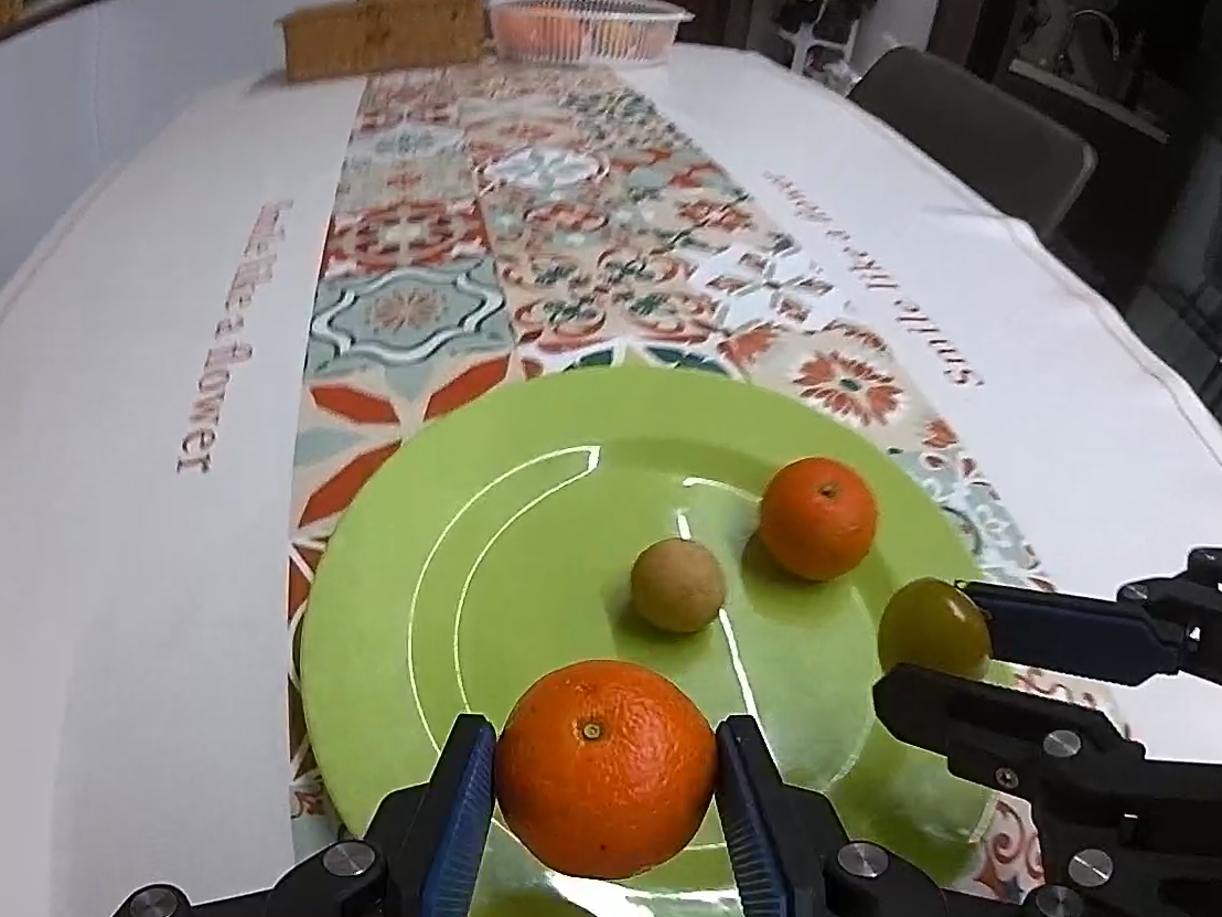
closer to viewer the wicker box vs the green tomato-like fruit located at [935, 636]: The green tomato-like fruit
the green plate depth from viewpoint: 0.203 m
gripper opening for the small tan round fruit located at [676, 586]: 0.029 m
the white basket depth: 0.651 m
